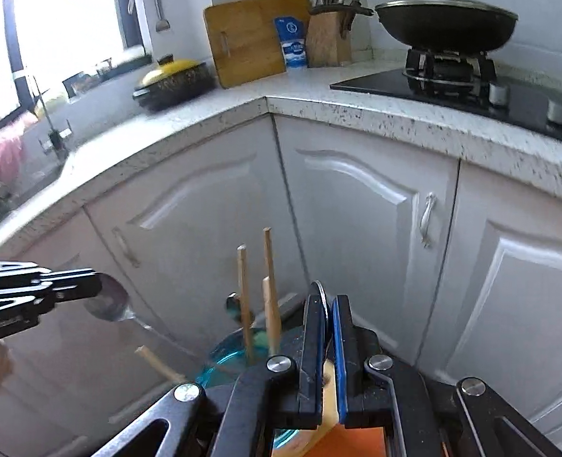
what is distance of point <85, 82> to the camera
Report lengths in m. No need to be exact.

0.80 m

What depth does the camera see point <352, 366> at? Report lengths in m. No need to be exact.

0.08 m

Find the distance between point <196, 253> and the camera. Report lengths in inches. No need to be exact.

28 in

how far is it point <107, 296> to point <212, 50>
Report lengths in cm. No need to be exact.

80 cm

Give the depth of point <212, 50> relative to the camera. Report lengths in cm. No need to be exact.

76 cm

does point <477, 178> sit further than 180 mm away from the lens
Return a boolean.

true

